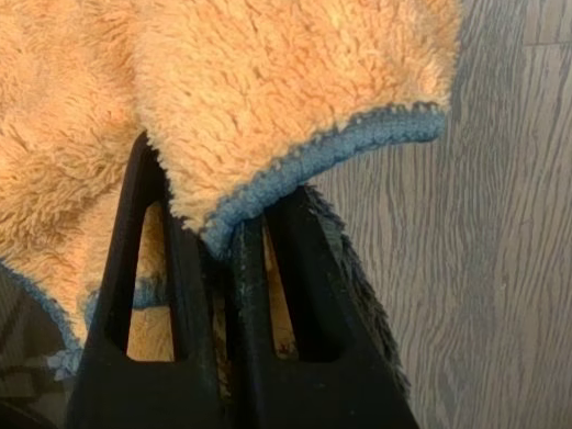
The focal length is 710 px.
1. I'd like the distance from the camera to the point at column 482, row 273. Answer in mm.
561 millimetres
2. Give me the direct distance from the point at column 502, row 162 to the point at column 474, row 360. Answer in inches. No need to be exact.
7 inches
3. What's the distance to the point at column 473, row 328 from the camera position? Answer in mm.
585 millimetres
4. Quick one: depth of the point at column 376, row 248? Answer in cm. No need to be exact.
54 centimetres
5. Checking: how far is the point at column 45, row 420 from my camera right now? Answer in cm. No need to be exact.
56 centimetres
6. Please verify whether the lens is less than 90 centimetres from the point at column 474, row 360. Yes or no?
Yes
